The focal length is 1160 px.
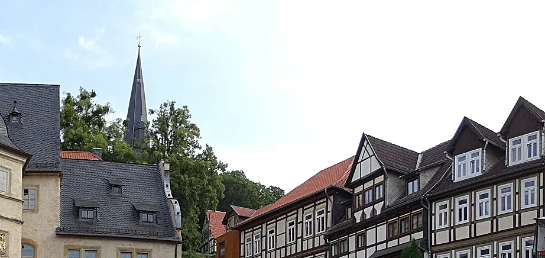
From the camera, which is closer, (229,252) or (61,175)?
(61,175)

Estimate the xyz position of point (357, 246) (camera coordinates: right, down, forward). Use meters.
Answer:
(4.04, 5.63, 56.18)

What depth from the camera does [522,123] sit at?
45.8 m

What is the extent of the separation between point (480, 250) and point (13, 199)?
64.5ft

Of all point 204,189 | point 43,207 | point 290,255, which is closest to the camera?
point 43,207

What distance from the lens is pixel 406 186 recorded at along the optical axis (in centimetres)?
5394

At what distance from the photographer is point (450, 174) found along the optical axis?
1992 inches

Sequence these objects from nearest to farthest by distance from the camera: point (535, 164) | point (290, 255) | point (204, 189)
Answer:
point (535, 164) < point (290, 255) < point (204, 189)

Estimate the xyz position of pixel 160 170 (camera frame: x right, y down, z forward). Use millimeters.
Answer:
(-5627, 2068, 58107)

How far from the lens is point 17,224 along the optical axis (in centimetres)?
4973

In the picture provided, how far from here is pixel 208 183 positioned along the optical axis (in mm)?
78605

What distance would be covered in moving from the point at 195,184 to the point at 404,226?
27.9 metres

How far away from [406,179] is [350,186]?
5016 millimetres

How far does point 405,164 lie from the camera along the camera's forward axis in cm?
5524

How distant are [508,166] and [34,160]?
21.1 meters

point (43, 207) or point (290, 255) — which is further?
point (290, 255)

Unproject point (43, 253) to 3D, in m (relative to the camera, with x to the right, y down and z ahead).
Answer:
(-10.34, 5.63, 51.80)

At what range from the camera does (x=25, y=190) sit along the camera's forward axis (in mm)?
52258

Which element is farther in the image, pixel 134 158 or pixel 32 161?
pixel 134 158

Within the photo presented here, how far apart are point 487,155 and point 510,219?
3335 millimetres

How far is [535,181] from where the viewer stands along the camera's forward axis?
4416 cm

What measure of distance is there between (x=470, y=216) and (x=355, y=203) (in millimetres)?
10732

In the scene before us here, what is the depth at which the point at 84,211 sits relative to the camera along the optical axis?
53.5 m
